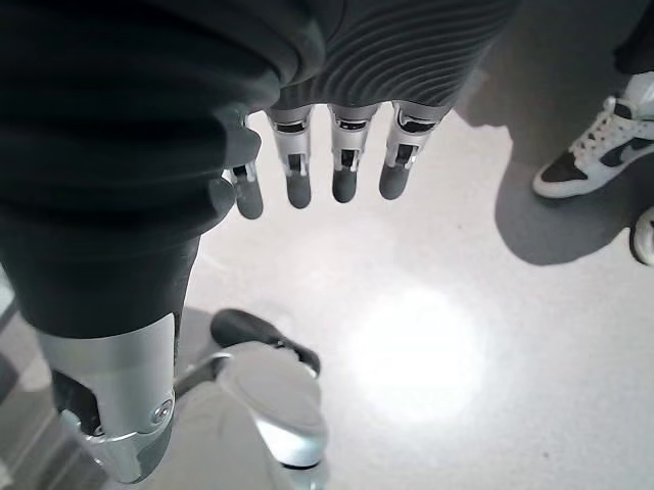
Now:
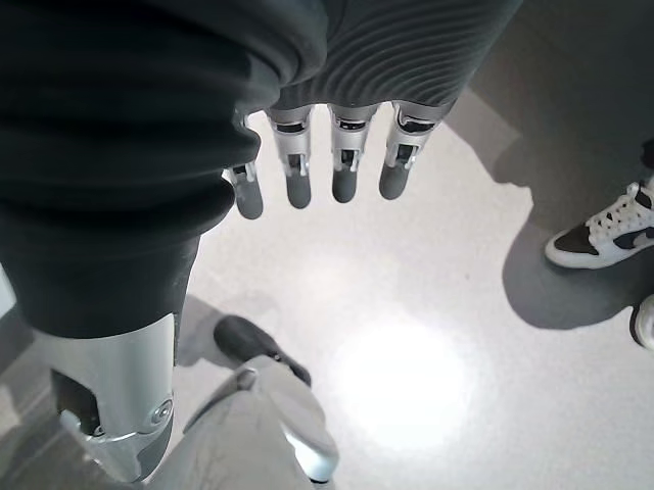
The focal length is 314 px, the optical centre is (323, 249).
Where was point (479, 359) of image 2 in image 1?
[487, 307]
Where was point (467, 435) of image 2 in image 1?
[488, 385]
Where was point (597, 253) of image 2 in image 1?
[586, 177]
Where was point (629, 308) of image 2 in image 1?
[626, 229]
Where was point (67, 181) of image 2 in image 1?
on the gripper
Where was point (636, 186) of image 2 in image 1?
[612, 99]
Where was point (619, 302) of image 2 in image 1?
[616, 225]
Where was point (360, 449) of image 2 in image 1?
[383, 420]
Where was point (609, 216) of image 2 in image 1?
[591, 137]
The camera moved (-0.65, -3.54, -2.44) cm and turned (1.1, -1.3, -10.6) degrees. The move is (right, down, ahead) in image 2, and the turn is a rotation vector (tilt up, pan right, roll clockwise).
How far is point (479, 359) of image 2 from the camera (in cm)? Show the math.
In image 1: (487, 307)
Lens distortion: small
Without the rotation = (487, 307) rotated by (-1.1, 1.3, 10.6) degrees = (483, 344)
Shift in y = 344 - 359 = -15 px
Pixels from centre = 344 - 249 = 95 px
Depth = (focal length × move down - pixels from centre × move ahead) / shift = (314 × (-3.54) - 95 × (-2.44)) / (-15) = (-1111.56 - (-231.8)) / (-15) = -879.76 / (-15) = 58.7 cm
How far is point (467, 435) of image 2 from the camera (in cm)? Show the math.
In image 1: (488, 385)
Lens distortion: small
Without the rotation = (488, 385) rotated by (-1.1, 1.3, 10.6) degrees = (470, 423)
Shift in y = 423 - 435 = -12 px
Pixels from centre = 423 - 249 = 174 px
Depth = (focal length × move down - pixels from centre × move ahead) / shift = (314 × (-3.54) - 174 × (-2.44)) / (-12) = (-1111.56 - (-424.56)) / (-12) = -687 / (-12) = 57.2 cm
